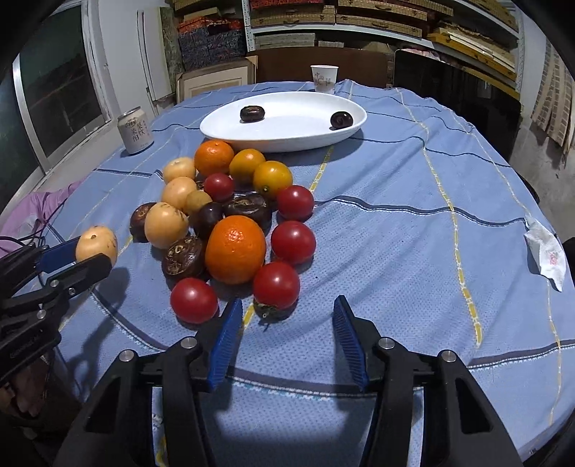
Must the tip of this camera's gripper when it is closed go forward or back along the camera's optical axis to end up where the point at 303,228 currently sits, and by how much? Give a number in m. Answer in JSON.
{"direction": "forward", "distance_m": 0.019}

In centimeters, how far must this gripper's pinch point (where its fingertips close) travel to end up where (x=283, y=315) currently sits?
1.0

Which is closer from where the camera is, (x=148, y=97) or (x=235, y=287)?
(x=235, y=287)

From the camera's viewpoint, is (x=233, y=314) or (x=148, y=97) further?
(x=148, y=97)

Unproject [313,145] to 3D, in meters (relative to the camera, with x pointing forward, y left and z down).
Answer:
(0.236, -0.028, -0.115)

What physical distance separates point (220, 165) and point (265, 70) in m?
1.36

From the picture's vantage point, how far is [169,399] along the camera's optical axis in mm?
43

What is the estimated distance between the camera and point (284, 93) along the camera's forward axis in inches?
14.59

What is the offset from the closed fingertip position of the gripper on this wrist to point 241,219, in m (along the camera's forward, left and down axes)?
(0.007, 0.031, -0.053)

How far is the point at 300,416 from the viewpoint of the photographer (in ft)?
0.29

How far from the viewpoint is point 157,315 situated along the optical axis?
134 millimetres

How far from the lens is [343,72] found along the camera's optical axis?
1.02 m

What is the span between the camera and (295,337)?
122 mm

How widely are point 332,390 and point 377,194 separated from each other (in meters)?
0.18

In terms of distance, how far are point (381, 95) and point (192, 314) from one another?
2.240ft

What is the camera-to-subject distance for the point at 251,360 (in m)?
0.11

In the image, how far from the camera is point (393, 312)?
0.13 m

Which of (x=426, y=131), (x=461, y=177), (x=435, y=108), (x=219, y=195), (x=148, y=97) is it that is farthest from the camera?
(x=148, y=97)

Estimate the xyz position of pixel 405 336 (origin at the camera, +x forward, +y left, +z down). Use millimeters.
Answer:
(113, -70, 55)

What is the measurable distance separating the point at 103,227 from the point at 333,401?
0.20 m

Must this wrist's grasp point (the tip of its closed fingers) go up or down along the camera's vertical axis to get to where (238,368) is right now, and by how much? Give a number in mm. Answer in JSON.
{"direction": "down", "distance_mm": 32}

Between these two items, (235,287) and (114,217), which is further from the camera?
(114,217)

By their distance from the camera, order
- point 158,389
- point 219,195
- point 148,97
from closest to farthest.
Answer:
point 158,389 → point 219,195 → point 148,97

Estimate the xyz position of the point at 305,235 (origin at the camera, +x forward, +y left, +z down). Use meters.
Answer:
(0.146, -0.011, -0.006)

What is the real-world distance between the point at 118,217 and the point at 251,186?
0.568ft

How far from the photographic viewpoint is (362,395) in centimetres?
9.2

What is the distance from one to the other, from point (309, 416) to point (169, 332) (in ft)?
0.34
